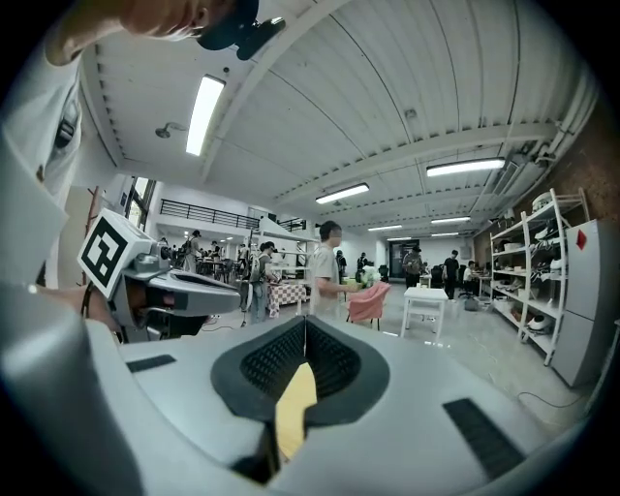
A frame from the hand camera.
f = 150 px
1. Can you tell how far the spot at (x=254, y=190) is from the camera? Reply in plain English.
The range from the camera to the spot at (x=254, y=190) is 344 cm.
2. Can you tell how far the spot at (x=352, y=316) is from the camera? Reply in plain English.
The range from the camera to the spot at (x=352, y=316) is 227 cm.
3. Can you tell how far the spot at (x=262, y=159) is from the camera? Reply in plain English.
The range from the camera to the spot at (x=262, y=159) is 227 cm.
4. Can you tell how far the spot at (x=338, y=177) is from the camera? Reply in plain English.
The range from the camera to the spot at (x=338, y=177) is 247 cm.
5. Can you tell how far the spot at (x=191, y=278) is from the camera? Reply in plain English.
The range from the camera to the spot at (x=191, y=278) is 17 cm.
